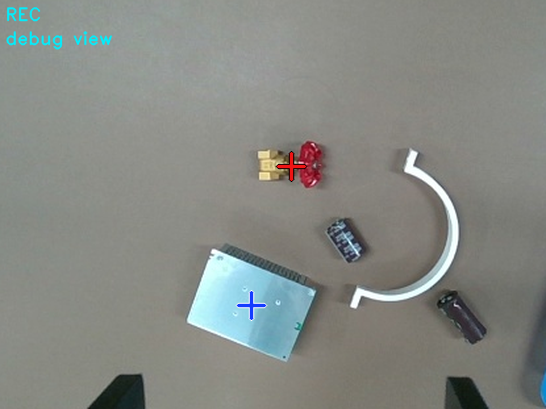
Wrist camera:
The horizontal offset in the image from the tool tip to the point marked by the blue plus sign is 3.1 in left.
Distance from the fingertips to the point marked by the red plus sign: 17.2 in.
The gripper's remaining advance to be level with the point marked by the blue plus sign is 16.9 in.
